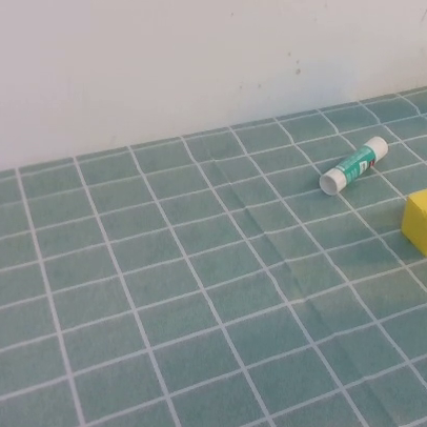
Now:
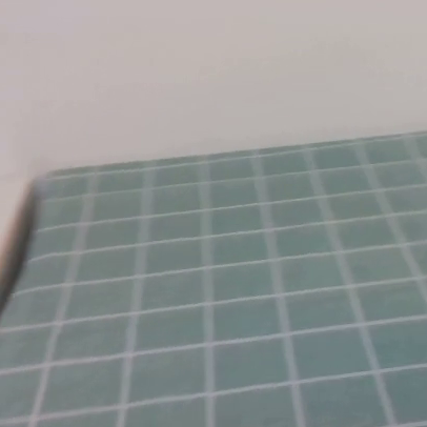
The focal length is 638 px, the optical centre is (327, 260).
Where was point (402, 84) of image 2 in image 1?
[166, 90]
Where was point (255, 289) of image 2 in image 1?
[32, 331]
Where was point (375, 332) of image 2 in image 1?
[164, 355]
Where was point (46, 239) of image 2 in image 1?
out of view
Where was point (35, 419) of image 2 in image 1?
out of view
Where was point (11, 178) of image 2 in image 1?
out of view
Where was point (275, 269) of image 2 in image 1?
[52, 305]
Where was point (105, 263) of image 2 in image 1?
out of view
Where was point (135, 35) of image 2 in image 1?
out of view
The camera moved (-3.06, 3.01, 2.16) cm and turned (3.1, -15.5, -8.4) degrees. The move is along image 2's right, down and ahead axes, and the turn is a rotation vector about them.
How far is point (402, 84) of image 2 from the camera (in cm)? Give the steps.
Match in image 1: (166, 90)
Lens distortion: small
Without the rotation = (166, 90) rotated by (-3.1, 15.5, 8.4) degrees = (365, 122)
Disparity in y = 122 - 84 = 38 px
Pixels from centre = 122 - 260 = -138 px
Depth = (focal length * move down - pixels from centre * move ahead) / disparity = (638 * 3.01 - (-138) * 2.16) / 38 = (1920.38 - (-298.08)) / 38 = 2218.46 / 38 = 58.4 cm
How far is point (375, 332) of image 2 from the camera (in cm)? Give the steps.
Match in image 1: (164, 355)
Lens distortion: small
Without the rotation = (164, 355) rotated by (-3.1, 15.5, 8.4) degrees = (325, 375)
Disparity in x = 325 - 375 = -50 px
Pixels from centre = 325 - 327 = -2 px
Depth = (focal length * move right - pixels from centre * move ahead) / disparity = (638 * (-3.06) - (-2) * 2.16) / (-50) = (-1952.28 - (-4.32)) / (-50) = -1947.96 / (-50) = 39.0 cm
